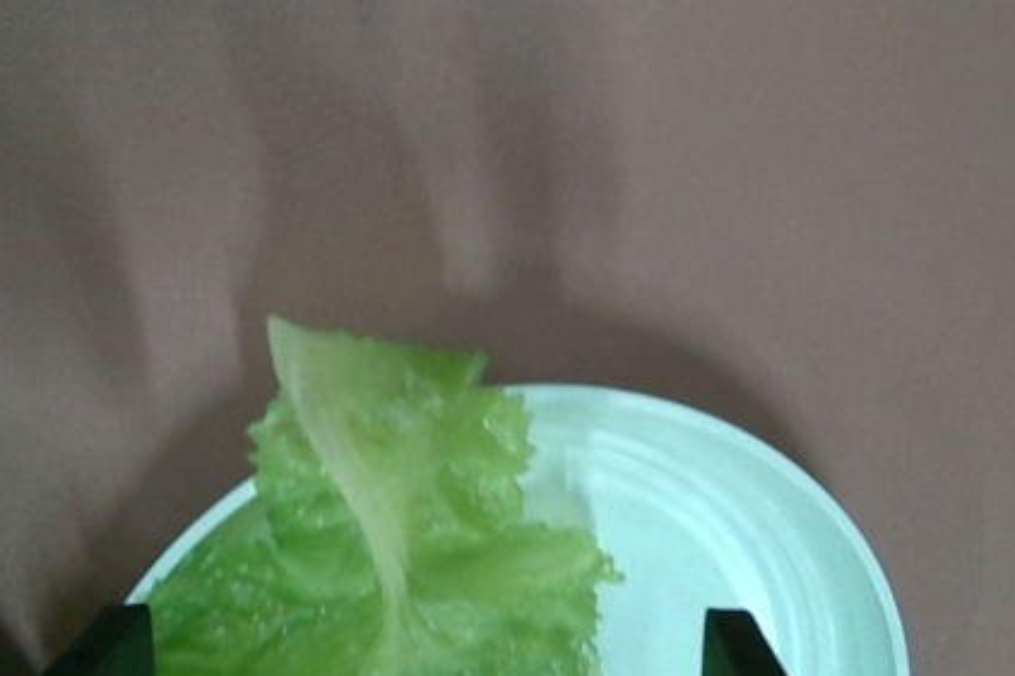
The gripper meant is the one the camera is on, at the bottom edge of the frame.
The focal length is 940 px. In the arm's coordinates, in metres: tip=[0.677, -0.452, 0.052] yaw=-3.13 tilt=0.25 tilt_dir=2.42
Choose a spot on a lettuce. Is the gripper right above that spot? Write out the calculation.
Lettuce: at (386, 662)
Spot straight below the gripper: (412, 587)
Offset right in the image ≈ -0.006 m
Offset up in the image ≈ -0.016 m
Image right, in the arm's axes = (cos(yaw), sin(yaw)) = (cos(-3.13), sin(-3.13)) = (-1.000, -0.012)
Image up, in the arm's axes = (-sin(yaw), cos(yaw)) = (0.012, -1.000)
Move = offset right × image right + offset up × image up = -0.006 × (-1.000, -0.012) + (-0.016) × (0.012, -1.000) = (0.006, 0.016) m
New position = tip + move = (0.677, -0.452) + (0.006, 0.016) = (0.683, -0.436) m
Distance to move = √(0.006² + 0.016²) = 0.017 m
Lined up (within 0.02 m)? 0.017 < 0.02, so yes
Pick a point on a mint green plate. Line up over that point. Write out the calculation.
Mint green plate: at (744, 542)
Spot straight below the gripper: (412, 587)
Offset right in the image ≈ 0.085 m
Offset up in the image ≈ -0.013 m (measured parallel to the ground, though from here the point appears above the landing spot)
Image right, in the arm's axes = (cos(yaw), sin(yaw)) = (cos(-3.13), sin(-3.13)) = (-1.000, -0.012)
Image up, in the arm's axes = (-sin(yaw), cos(yaw)) = (0.012, -1.000)
Move = offset right × image right + offset up × image up = 0.085 × (-1.000, -0.012) + (-0.013) × (0.012, -1.000) = (-0.085, 0.012) m
New position = tip + move = (0.677, -0.452) + (-0.085, 0.012) = (0.592, -0.440) m
Distance to move = √((-0.085)² + 0.012²) = 0.086 m
Already lined up (within 0.02 m)? 0.086 ≥ 0.02, so no
